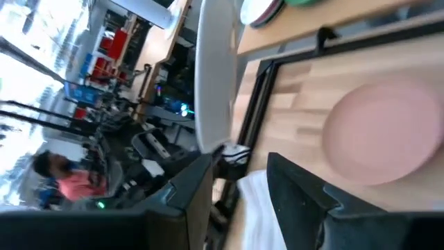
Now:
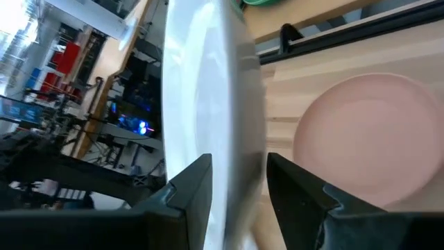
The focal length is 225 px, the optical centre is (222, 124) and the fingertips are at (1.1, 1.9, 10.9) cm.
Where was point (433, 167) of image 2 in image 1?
[426, 154]
